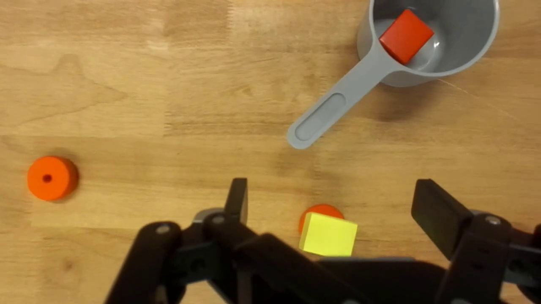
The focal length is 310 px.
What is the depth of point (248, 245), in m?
0.09
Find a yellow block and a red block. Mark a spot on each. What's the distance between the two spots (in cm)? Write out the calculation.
Yellow block: at (329, 234), depth: about 22.0 cm
Red block: at (406, 37), depth: about 22.5 cm
Difference in the image plane: about 15.2 cm
Depth difference = 22.5 - 22.0 = 0.5 cm
Distance = sqrt(difference in the image plane^2 + depth difference^2) = sqrt(15.2^2 + 0.5^2) = 15.2 cm
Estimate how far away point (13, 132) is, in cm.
26.4
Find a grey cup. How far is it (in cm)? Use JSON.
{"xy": [465, 37], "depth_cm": 23.0}
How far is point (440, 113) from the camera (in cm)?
26.2
